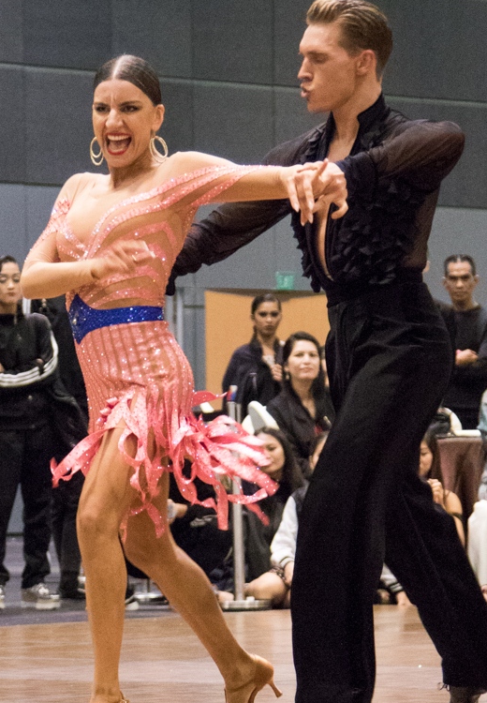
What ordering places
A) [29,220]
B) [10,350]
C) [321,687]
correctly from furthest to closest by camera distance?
1. [29,220]
2. [10,350]
3. [321,687]

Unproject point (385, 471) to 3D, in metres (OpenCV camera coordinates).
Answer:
(0.35, 0.29, 5.81)

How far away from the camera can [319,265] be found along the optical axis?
20.1 feet

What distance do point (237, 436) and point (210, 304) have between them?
11.0 meters

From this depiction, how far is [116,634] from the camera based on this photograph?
5.86 metres

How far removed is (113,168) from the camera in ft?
20.5

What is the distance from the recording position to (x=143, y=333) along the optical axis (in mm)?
6070

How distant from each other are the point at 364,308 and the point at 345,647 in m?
0.86

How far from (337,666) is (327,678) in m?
0.04

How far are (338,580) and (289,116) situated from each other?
19798 mm

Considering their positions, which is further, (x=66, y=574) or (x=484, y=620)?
(x=66, y=574)

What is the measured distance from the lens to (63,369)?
14166mm

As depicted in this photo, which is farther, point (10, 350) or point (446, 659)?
point (10, 350)

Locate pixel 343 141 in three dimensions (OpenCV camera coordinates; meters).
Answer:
(0.26, -0.55, 6.23)

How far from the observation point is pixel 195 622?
615 cm

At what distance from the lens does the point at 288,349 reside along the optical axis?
568 inches

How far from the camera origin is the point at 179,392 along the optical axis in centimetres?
613

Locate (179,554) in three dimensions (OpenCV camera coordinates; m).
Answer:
(-0.16, 0.52, 6.13)

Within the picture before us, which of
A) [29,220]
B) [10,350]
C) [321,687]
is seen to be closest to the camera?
[321,687]

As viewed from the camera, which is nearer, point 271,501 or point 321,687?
point 321,687

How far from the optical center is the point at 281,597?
13114 millimetres

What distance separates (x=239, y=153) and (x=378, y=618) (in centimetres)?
1331

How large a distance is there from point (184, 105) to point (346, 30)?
18206mm
